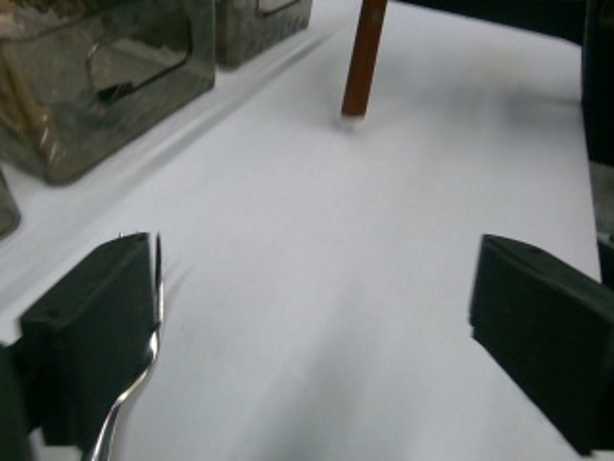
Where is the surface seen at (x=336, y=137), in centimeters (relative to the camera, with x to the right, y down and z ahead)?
(1.9, -6.2, 28.2)

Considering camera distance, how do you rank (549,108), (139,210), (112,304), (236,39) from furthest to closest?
(549,108) > (236,39) > (139,210) > (112,304)

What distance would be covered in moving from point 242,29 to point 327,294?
0.751 ft

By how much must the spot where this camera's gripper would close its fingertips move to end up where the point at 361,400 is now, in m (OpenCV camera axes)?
(0.019, 0.056, 0.043)

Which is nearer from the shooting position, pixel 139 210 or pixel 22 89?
pixel 22 89

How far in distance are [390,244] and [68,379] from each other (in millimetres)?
176

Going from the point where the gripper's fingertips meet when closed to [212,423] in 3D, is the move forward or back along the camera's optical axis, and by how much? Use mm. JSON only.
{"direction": "forward", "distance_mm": 27}

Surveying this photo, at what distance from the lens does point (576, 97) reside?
0.382 m

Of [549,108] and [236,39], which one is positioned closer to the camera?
[236,39]

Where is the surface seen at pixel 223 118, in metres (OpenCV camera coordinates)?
(-0.057, -0.076, 0.279)

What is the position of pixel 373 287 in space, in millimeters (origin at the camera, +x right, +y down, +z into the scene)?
(30, 26, 196)

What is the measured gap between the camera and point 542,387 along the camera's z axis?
79mm

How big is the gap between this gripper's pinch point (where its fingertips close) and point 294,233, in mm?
99

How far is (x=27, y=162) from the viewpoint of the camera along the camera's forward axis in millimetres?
203

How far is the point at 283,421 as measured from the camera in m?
0.146

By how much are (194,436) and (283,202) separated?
0.126m

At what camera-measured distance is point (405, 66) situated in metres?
0.381

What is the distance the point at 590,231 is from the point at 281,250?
0.594 feet

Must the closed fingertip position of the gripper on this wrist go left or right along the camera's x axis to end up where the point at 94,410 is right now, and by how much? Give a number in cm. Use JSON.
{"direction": "left", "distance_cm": 3.6}

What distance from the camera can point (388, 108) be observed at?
32.1 cm

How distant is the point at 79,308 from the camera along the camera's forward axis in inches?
2.49

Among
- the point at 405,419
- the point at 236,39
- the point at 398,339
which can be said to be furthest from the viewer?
the point at 236,39

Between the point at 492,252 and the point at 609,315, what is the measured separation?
0.027m

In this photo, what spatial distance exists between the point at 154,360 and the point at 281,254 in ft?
0.250

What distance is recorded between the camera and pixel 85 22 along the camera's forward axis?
7.13 inches

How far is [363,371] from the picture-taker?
165mm
